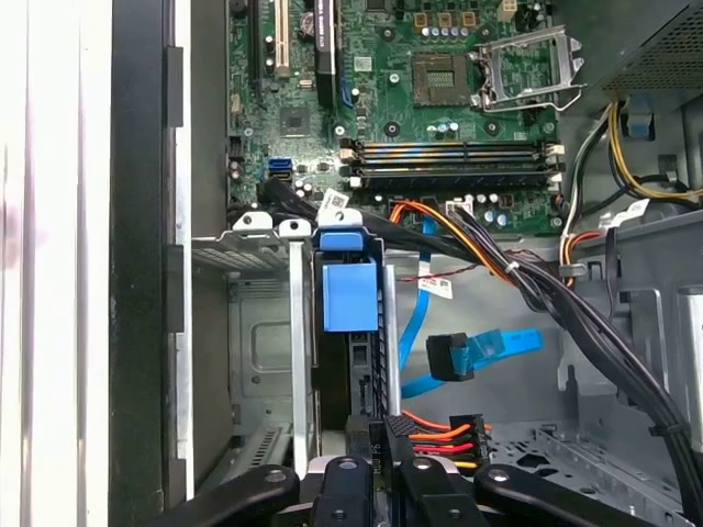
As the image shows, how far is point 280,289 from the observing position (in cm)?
32.1

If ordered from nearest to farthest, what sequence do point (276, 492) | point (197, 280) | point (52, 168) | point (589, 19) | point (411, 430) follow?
point (276, 492) < point (411, 430) < point (197, 280) < point (589, 19) < point (52, 168)

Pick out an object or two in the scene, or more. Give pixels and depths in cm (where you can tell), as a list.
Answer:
- flat blue data cable [472,354]
- green motherboard [439,99]: 32.3 cm

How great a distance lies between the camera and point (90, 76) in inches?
13.26

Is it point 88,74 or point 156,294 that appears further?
point 88,74

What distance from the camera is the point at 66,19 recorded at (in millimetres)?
340

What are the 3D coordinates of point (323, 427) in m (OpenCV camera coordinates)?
(-0.010, 0.062, 0.171)

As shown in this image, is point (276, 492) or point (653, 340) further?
point (653, 340)

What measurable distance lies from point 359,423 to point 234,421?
0.606 ft

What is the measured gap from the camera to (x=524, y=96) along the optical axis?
31.0cm

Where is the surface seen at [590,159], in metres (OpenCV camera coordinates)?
(0.185, -0.084, 0.332)

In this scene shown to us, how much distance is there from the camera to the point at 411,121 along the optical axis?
0.322 m

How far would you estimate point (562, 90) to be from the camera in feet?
0.997

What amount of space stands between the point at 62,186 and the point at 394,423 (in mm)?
316

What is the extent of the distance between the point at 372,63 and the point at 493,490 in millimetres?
304

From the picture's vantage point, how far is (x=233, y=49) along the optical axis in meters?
0.322

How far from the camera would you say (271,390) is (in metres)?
0.315

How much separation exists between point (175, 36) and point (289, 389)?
0.765 ft
